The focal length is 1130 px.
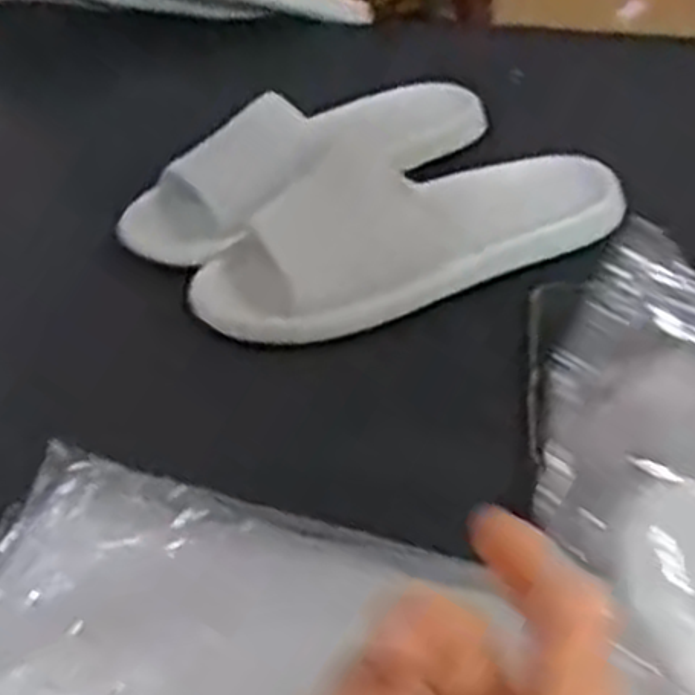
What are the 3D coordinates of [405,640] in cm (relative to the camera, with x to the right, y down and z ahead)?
(1.3, 6.5, 24.6)

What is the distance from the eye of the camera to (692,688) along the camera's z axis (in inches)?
10.38

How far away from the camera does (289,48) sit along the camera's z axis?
3.840 feet

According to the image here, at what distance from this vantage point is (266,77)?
1.172 metres

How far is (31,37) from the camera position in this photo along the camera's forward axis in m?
1.086

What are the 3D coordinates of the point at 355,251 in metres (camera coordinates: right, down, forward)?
(0.007, -0.060, 0.752)

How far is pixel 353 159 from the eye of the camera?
0.786m

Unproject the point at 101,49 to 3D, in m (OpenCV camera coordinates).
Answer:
(-0.219, -0.266, 1.115)

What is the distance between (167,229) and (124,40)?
343 mm

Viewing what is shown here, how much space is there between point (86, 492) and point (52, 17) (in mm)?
648

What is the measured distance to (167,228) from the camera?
85.1 cm

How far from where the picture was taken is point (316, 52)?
1.173 metres

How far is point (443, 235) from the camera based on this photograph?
0.757 m

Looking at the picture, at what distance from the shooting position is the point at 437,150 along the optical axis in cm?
88.7
